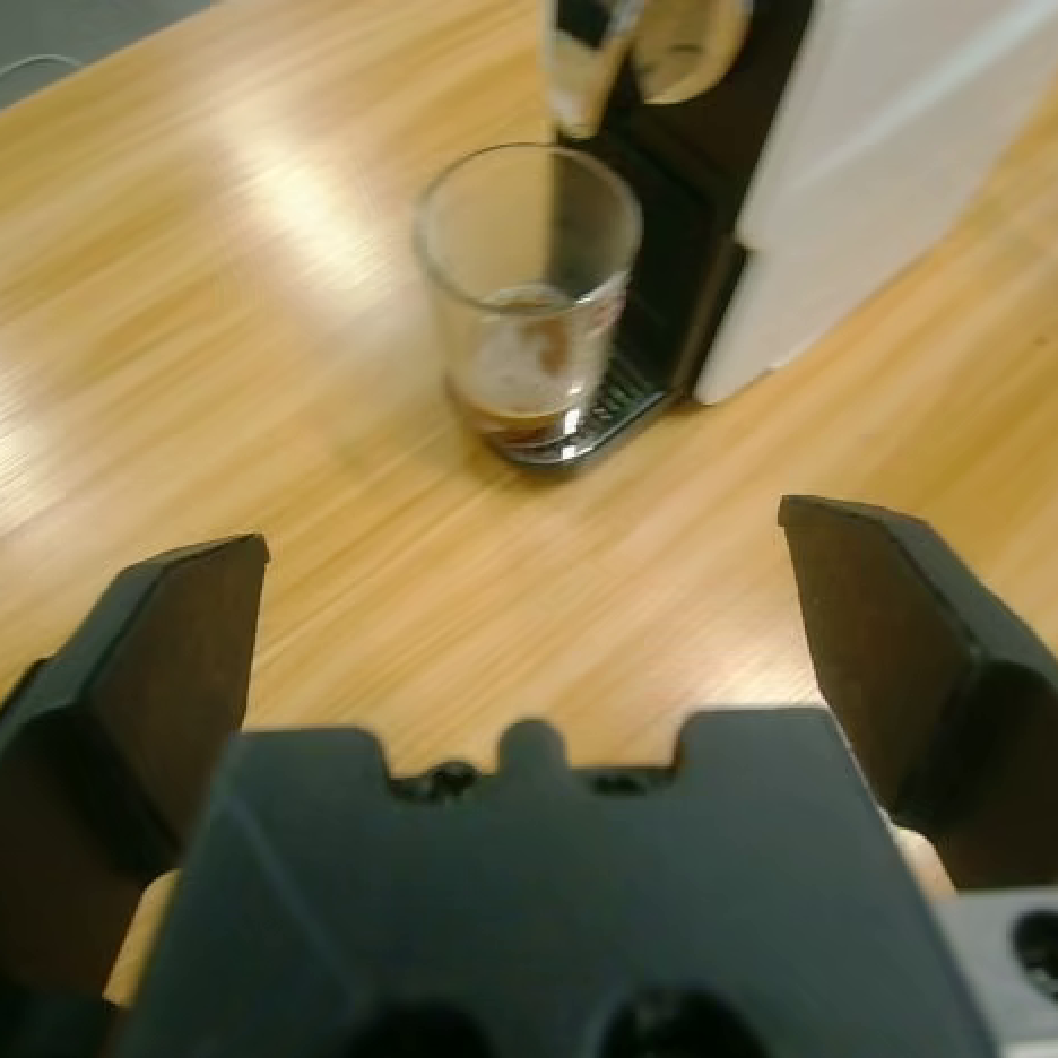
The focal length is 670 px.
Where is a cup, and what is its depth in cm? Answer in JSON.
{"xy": [527, 231], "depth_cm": 26.0}
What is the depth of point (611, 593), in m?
0.29
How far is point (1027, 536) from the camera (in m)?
0.30
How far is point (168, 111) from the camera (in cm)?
38.6
